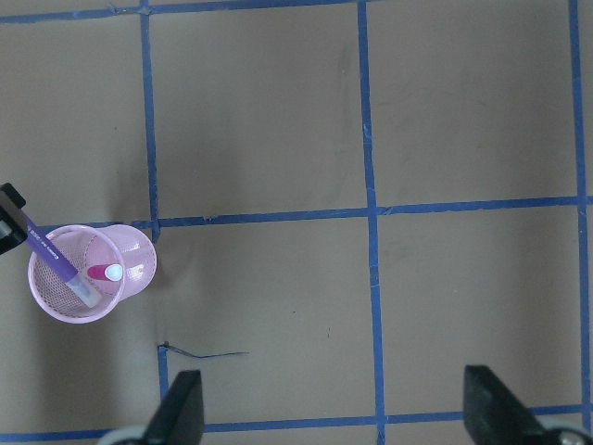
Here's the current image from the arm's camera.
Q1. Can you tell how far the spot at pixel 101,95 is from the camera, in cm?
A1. about 48.6cm

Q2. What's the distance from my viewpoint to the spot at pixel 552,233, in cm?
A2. about 48.8cm

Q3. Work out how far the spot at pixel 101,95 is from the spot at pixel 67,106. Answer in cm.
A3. about 4.1cm

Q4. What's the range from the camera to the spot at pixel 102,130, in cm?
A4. about 48.7cm

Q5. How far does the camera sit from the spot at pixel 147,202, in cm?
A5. about 49.0cm

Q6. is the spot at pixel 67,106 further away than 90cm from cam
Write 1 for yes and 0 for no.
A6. 0

